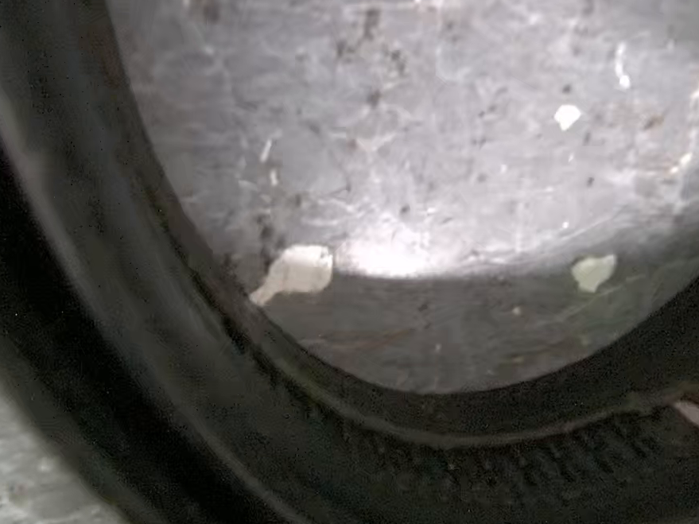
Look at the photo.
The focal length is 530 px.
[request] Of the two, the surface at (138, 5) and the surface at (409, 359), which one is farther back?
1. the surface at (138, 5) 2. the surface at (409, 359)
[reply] 2
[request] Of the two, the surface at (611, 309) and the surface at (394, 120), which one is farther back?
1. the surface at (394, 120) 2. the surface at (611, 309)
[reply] 2
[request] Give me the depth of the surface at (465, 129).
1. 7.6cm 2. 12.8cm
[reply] 1
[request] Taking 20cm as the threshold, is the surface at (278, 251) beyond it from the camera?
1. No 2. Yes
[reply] 1
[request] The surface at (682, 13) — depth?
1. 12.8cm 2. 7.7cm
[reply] 2
